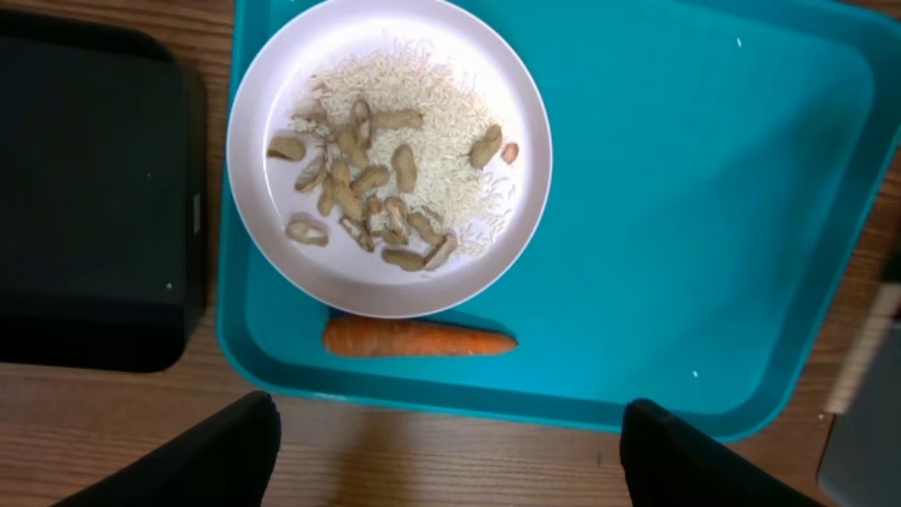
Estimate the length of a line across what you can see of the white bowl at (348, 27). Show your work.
Real size ≈ 18.5 cm
Opposite edges: (227, 159), (551, 159)
Apparent size = 551 − 227 = 324 px
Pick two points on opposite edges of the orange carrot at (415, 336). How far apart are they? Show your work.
Real size ≈ 12.1 cm
Opposite edges: (323, 336), (506, 336)
Apparent size = 506 − 323 = 183 px
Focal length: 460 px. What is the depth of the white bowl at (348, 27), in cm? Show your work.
Distance = focal length × real size / apparent size = 460 × 18.5 / 324 = 26.3 cm
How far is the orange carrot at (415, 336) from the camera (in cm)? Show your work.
Distance = focal length × real size / apparent size = 460 × 12.1 / 183 = 30.4 cm
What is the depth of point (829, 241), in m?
0.32
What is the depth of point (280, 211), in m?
0.28
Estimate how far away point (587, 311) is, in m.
0.33
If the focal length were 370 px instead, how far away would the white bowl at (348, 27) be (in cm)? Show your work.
Distance = focal length × real size / apparent size = 370 × 18.5 / 324 = 21.1 cm
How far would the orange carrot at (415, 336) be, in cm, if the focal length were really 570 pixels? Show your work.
Distance = focal length × real size / apparent size = 570 × 12.1 / 183 = 37.7 cm
